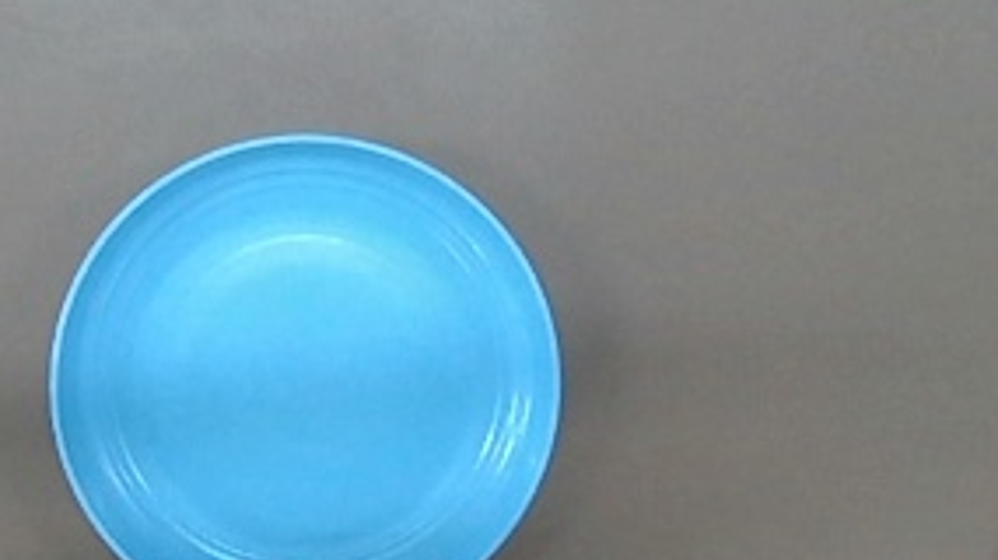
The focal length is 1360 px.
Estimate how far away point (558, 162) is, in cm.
53.8
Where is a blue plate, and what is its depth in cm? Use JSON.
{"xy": [302, 365], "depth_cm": 54.3}
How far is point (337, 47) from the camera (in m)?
0.530
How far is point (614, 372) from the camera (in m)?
0.552
